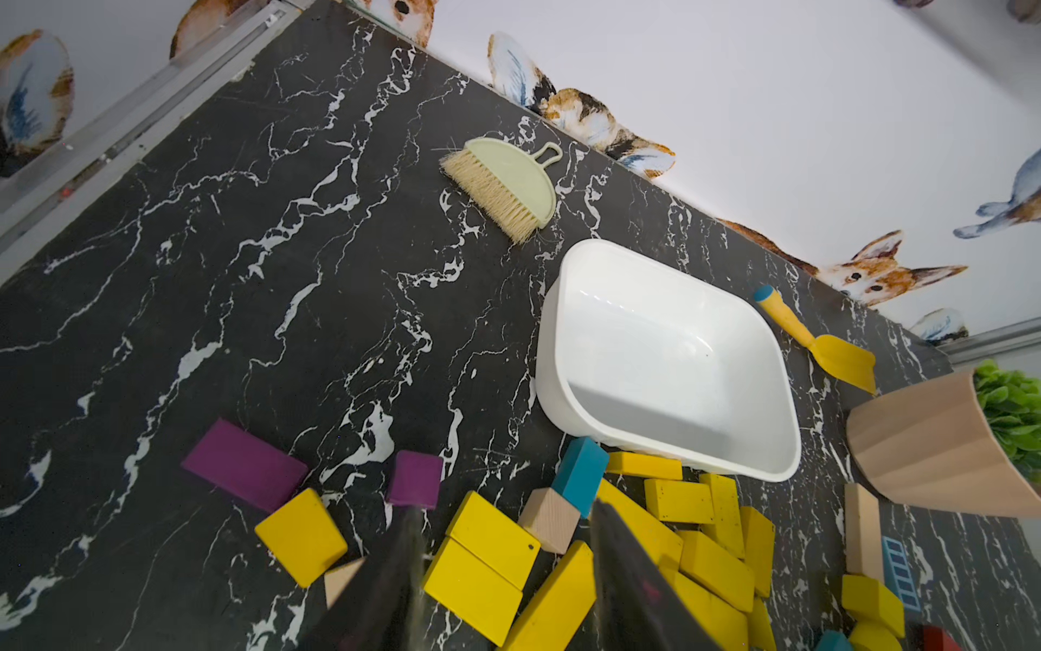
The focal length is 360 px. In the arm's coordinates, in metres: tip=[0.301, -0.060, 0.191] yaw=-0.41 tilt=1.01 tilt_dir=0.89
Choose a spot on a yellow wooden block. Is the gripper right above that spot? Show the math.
Yellow wooden block: pixel (464, 584)
Spot straight below the gripper: (403, 524)
Offset right in the picture ~ 0.040 m
Offset up in the picture ~ -0.032 m
Picture right, in the arm's axes = (cos(yaw), sin(yaw)) = (cos(-0.41), sin(-0.41)) = (0.917, -0.399)
Picture up, in the arm's axes = (-sin(yaw), cos(yaw)) = (0.399, 0.917)
Move = offset right * picture right + offset up * picture up = 0.040 * (0.917, -0.399) + (-0.032) * (0.399, 0.917) = (0.024, -0.045) m
New position = tip + move = (0.301, -0.060) + (0.024, -0.045) = (0.325, -0.105) m
Distance to move = sqrt(0.024**2 + (-0.045)**2) = 0.051 m
Lined up (within 0.02 m)? 0.051 >= 0.02, so no
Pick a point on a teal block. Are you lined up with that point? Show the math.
Teal block: pixel (583, 464)
Spot straight below the gripper: (403, 524)
Offset right in the picture ~ 0.125 m
Offset up in the picture ~ 0.038 m
Picture right, in the arm's axes = (cos(yaw), sin(yaw)) = (cos(-0.41), sin(-0.41)) = (0.917, -0.399)
Picture up, in the arm's axes = (-sin(yaw), cos(yaw)) = (0.399, 0.917)
Move = offset right * picture right + offset up * picture up = 0.125 * (0.917, -0.399) + 0.038 * (0.399, 0.917) = (0.130, -0.015) m
New position = tip + move = (0.301, -0.060) + (0.130, -0.015) = (0.431, -0.075) m
Distance to move = sqrt(0.130**2 + (-0.015)**2) = 0.131 m
Lined up (within 0.02 m)? 0.131 >= 0.02, so no
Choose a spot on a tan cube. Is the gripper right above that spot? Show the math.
Tan cube: pixel (547, 518)
Spot straight below the gripper: (403, 524)
Offset right in the picture ~ 0.092 m
Offset up in the picture ~ 0.003 m
Picture right, in the arm's axes = (cos(yaw), sin(yaw)) = (cos(-0.41), sin(-0.41)) = (0.917, -0.399)
Picture up, in the arm's axes = (-sin(yaw), cos(yaw)) = (0.399, 0.917)
Move = offset right * picture right + offset up * picture up = 0.092 * (0.917, -0.399) + 0.003 * (0.399, 0.917) = (0.086, -0.034) m
New position = tip + move = (0.301, -0.060) + (0.086, -0.034) = (0.387, -0.094) m
Distance to move = sqrt(0.086**2 + (-0.034)**2) = 0.092 m
Lined up (within 0.02 m)? 0.092 >= 0.02, so no
